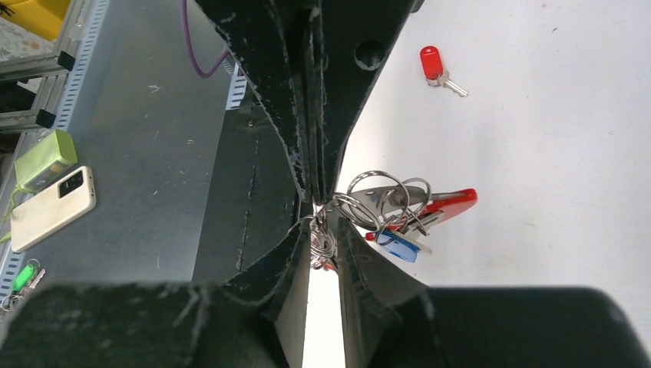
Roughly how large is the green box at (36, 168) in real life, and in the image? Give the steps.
Real size ~ 11.1 cm
Opposite edges: (17, 184), (72, 140)
Size in the image = sqrt((72 - 17)**2 + (184 - 140)**2) = 70 px
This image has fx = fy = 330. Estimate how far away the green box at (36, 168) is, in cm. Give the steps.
Depth = focal length * real size / size in the image = 330 * 11.1 / 70 = 52.3 cm
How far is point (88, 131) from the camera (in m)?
0.57
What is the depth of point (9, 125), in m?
0.62
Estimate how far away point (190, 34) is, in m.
0.56
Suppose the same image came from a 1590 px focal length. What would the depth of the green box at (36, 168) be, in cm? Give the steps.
Depth = focal length * real size / size in the image = 1590 * 11.1 / 70 = 252.1 cm
